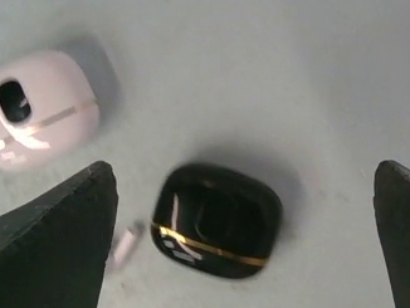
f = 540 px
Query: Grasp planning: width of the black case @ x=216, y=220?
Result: 5.1 cm
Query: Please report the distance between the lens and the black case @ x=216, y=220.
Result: 21.9 cm
